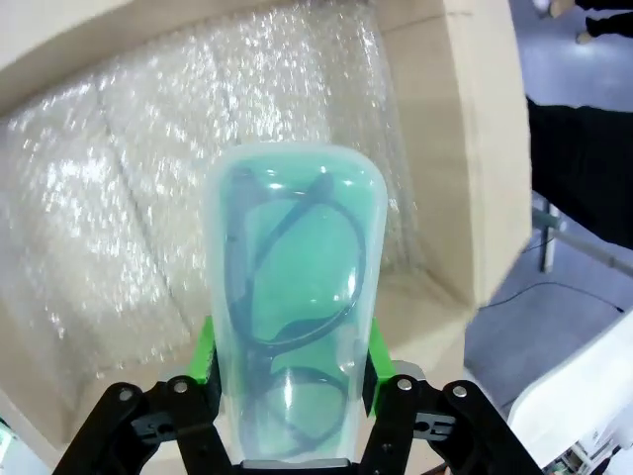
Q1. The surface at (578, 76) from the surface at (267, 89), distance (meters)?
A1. 1.944 m

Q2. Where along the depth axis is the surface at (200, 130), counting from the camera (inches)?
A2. 9.4 in

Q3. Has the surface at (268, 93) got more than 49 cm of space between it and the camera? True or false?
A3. false

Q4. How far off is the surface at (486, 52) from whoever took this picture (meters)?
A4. 0.192 m

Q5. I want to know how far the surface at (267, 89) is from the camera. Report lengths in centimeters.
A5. 24.1 cm

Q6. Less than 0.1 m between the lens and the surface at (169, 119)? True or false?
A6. false

